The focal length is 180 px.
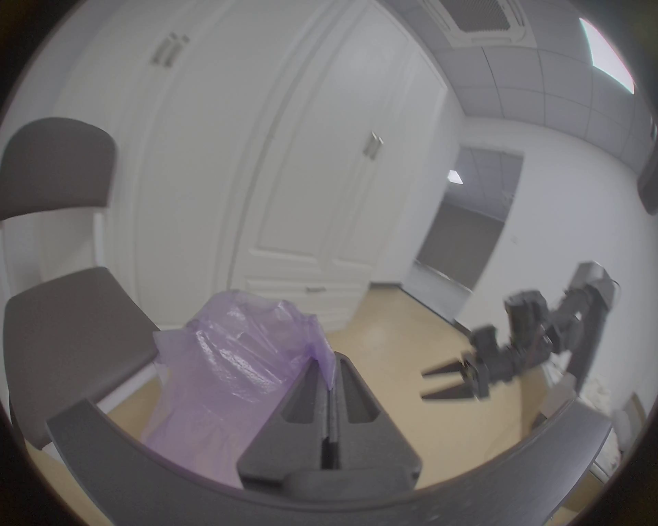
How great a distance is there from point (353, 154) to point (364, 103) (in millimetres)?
219

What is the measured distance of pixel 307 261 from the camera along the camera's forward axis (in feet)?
2.485

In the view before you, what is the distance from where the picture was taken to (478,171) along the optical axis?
3.021 metres

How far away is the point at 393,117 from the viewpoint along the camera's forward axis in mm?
633

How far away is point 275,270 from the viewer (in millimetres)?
688

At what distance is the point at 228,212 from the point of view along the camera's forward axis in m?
0.495

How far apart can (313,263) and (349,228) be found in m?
0.226

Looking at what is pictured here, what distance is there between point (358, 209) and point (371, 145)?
0.927 feet

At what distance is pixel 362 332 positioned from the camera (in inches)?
49.32

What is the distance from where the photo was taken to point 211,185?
0.432 m

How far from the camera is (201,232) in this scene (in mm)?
472

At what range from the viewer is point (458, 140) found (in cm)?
186.6

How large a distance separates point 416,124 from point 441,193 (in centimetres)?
183.7

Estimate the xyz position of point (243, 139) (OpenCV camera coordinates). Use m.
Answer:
(-0.248, -0.362, 0.418)

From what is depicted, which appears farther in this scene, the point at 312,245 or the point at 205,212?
the point at 312,245

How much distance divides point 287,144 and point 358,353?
44.23 inches

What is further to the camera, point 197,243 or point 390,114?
point 390,114

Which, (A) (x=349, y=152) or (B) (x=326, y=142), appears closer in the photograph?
(B) (x=326, y=142)

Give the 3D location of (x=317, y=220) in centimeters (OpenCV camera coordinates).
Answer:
(-4.4, -17.3, 69.3)

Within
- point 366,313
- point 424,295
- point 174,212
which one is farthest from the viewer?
point 424,295

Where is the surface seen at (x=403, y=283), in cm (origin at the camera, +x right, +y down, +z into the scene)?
(116.7, 30.2, 265.9)

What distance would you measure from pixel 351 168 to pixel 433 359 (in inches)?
57.24

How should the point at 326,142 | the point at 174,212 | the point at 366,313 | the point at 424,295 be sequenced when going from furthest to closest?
the point at 424,295, the point at 366,313, the point at 326,142, the point at 174,212
